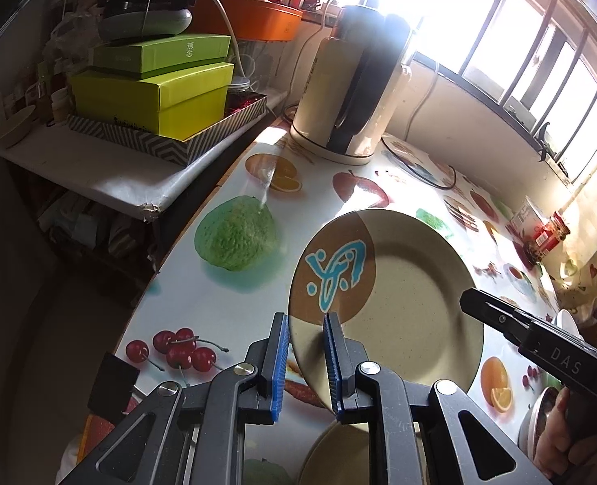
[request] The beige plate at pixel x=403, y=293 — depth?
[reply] 15.1 cm
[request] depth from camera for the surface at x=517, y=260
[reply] 37.0 cm
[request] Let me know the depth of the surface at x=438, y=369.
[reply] 13.1 cm
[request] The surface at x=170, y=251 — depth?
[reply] 19.8 cm
